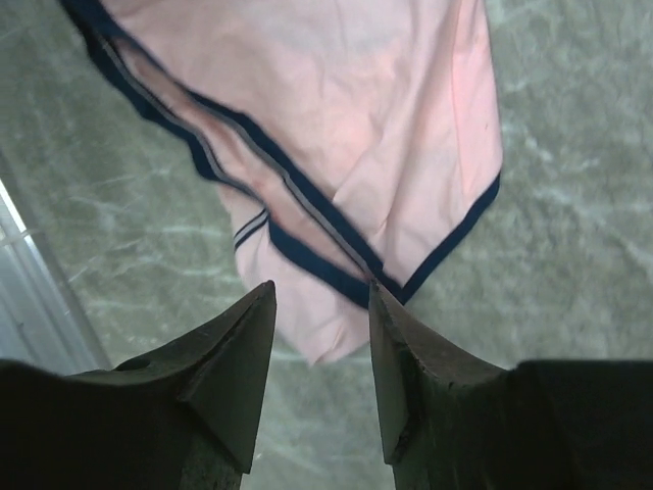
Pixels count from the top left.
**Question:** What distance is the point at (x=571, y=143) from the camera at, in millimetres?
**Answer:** 216mm.

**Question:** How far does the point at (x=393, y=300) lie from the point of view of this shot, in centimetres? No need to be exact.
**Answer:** 13cm.

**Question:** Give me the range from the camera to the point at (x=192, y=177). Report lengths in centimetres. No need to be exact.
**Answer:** 25cm.

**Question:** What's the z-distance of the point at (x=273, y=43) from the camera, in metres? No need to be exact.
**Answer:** 0.22m.

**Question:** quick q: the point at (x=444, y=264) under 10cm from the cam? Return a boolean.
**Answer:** False

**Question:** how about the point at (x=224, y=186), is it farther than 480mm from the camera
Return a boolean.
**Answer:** False

